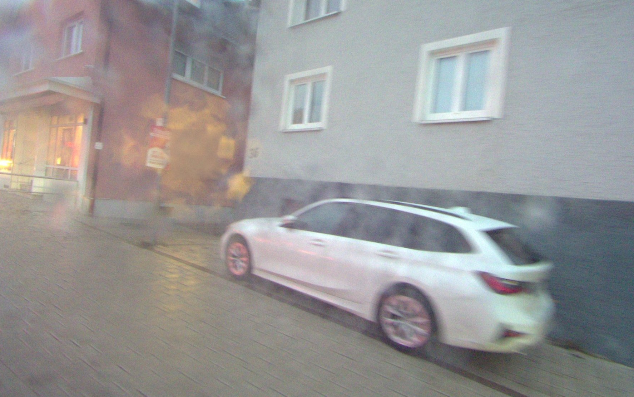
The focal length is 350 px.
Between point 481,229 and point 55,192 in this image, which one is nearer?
point 481,229

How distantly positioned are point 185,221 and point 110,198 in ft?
9.46

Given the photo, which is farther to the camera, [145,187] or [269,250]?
[145,187]

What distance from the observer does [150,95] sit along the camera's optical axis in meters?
12.1

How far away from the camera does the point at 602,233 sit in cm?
422

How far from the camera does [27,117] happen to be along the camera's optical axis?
1382cm

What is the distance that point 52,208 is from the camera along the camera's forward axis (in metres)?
10.6

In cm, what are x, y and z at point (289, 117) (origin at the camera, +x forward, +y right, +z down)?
(820, -64, -179)

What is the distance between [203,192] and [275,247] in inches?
402

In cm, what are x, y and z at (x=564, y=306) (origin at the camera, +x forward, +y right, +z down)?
(440, 312, 131)

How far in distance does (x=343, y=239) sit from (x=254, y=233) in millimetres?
1593

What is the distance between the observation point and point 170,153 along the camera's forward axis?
7.69 meters

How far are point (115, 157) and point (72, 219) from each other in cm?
261

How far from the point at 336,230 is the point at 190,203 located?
10.8 metres

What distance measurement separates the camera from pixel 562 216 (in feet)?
14.7

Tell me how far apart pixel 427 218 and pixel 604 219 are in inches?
92.8

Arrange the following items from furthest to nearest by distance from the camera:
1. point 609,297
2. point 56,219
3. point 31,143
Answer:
1. point 31,143
2. point 56,219
3. point 609,297

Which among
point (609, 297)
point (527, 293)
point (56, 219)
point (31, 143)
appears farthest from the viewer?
point (31, 143)

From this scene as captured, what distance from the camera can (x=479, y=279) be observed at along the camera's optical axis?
10.4ft

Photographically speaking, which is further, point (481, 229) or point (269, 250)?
point (269, 250)

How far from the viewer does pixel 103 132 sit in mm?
10985

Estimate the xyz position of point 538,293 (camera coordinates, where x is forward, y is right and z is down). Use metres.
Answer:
(3.40, 2.15, 0.88)

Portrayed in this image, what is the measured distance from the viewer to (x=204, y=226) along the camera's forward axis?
13956mm
